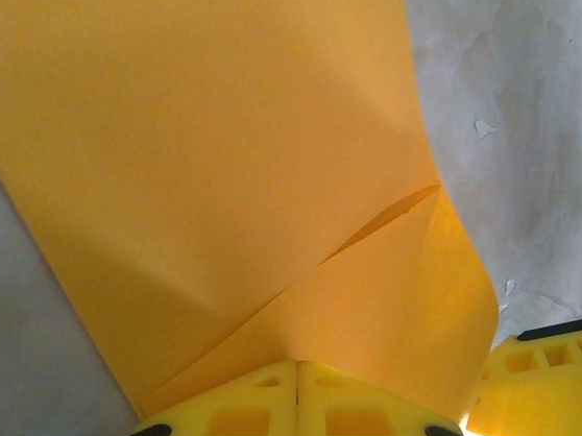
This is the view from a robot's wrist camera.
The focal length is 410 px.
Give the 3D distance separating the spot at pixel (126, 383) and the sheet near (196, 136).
45 millimeters
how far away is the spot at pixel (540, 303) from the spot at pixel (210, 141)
195 millimeters
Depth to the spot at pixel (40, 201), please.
59 millimeters
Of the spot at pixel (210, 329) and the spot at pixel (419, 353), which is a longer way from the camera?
The spot at pixel (419, 353)
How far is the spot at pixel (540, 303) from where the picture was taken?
200 millimeters
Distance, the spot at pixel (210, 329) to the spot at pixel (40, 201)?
37 millimeters
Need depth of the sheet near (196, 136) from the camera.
73 millimeters
